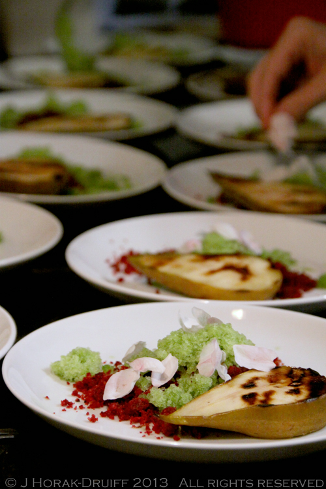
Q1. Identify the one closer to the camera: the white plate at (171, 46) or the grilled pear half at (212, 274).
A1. The grilled pear half

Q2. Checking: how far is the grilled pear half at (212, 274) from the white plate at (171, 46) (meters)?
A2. Around 1.199 m

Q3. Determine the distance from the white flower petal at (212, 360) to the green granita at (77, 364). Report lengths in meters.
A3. Around 0.079 m

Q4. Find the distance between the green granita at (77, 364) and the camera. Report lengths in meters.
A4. Around 0.521 m

